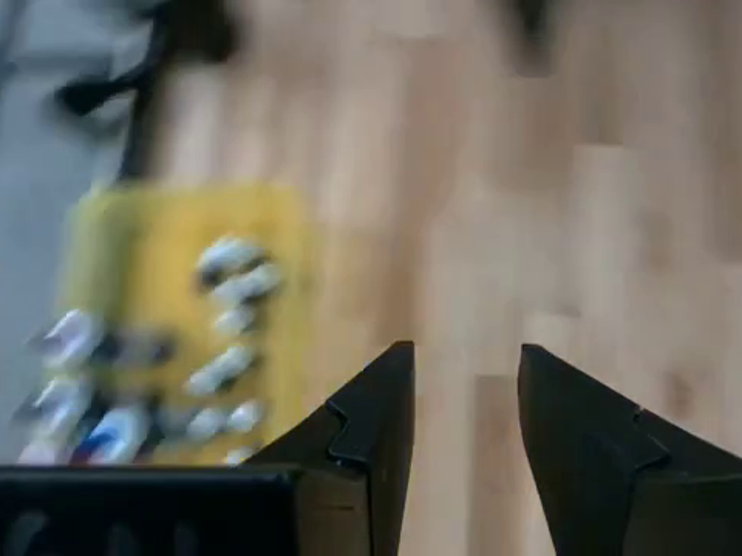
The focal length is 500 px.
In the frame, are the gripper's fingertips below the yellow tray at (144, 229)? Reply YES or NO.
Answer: YES.
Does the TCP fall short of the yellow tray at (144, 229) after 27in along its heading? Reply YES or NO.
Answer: NO
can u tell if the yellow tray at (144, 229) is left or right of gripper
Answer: Left, judging by the image.
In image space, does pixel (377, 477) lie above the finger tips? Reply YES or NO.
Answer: NO.
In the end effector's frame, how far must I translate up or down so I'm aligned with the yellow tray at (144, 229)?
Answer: The gripper should go 2.1in down.
